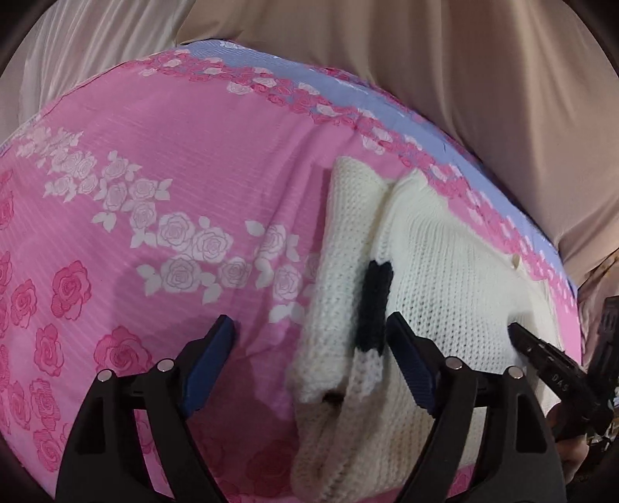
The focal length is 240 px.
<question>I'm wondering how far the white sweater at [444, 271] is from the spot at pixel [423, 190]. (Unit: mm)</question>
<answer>91</answer>
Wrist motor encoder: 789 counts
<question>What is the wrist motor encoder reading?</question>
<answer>789 counts</answer>
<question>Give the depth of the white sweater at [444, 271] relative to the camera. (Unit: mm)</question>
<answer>167</answer>
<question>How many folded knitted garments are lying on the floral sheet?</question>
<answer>Just one</answer>
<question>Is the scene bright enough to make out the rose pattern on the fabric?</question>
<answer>Yes, the light is soft but bright enough to see the roses clearly.</answer>
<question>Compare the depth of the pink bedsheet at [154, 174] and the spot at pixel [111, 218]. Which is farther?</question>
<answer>pink bedsheet at [154, 174]</answer>
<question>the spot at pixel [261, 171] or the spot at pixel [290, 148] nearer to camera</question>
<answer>spot at pixel [261, 171]</answer>
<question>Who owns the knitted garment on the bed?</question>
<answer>The photo can't show who owns it, so I can't tell.</answer>
